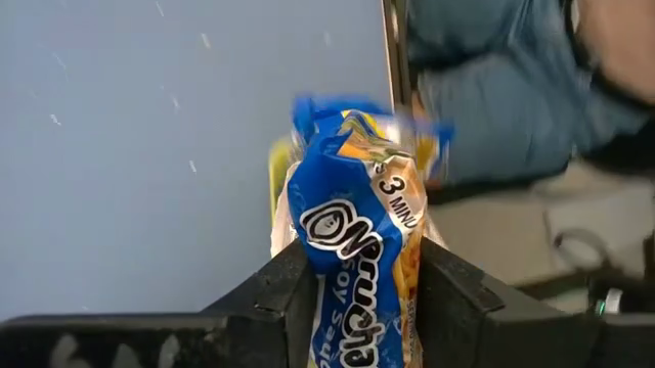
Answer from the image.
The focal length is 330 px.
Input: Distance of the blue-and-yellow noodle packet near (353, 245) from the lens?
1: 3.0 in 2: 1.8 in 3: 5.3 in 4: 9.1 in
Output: 1
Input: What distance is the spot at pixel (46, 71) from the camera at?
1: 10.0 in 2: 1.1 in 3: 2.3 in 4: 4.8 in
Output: 1
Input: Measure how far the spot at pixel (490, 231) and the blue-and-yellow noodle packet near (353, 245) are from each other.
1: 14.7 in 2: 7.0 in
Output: 1
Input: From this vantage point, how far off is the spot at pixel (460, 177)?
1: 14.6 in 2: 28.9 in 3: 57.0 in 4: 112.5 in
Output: 1
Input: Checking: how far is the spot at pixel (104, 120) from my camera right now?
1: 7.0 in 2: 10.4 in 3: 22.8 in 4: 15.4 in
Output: 2
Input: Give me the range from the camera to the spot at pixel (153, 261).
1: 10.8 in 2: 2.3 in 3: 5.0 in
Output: 1
